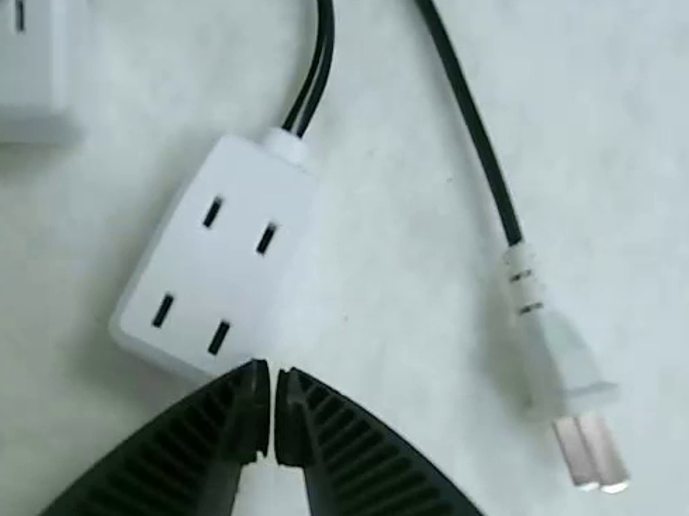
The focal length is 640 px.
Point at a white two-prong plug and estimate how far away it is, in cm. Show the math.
Location: (570, 390)
Edge pixels: (511, 293), (626, 487)
Size in pixels = √((626 - 511)² + (487 - 293)²) = 226 px
Actual size ≈ 4.4 cm
Distance from the camera = focal length × actual size / size in pixels = 640 × 4.4 / 226 = 12.5 cm
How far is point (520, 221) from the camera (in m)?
0.152
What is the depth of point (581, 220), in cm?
15.2
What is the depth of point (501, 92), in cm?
15.6
